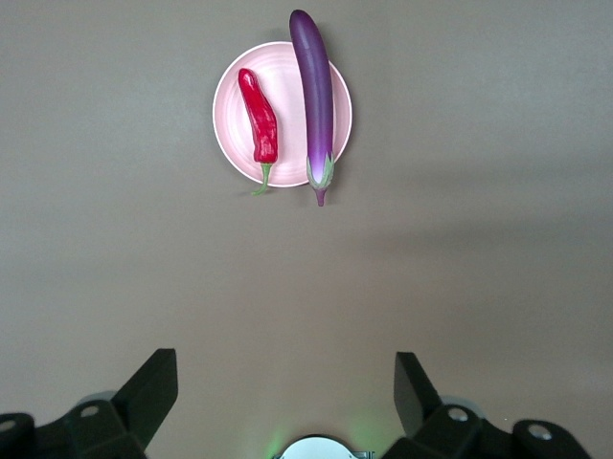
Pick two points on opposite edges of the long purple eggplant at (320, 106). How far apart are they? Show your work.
True span ≈ 3.6 cm
Opposite edges: (305, 108), (332, 105)
Span in pixels = sqrt((332 - 305)^2 + (108 - 105)^2) = 27 px
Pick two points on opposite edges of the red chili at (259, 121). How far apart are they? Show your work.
True span ≈ 14.8 cm
Opposite edges: (253, 72), (268, 179)
Span in pixels = sqrt((268 - 253)^2 + (179 - 72)^2) = 108 px
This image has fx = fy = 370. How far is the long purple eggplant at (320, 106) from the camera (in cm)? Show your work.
Depth = focal length * true span / span in pixels = 370 * 3.6 / 27 = 49.3 cm
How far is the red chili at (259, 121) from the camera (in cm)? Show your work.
Depth = focal length * true span / span in pixels = 370 * 14.8 / 108 = 50.7 cm
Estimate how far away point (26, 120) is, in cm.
56.1
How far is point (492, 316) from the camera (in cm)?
60.5
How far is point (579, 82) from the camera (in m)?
0.519
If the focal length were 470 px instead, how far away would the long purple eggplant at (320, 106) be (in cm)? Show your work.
Depth = focal length * true span / span in pixels = 470 * 3.6 / 27 = 62.7 cm
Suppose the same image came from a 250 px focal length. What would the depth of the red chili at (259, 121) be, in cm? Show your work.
Depth = focal length * true span / span in pixels = 250 * 14.8 / 108 = 34.3 cm
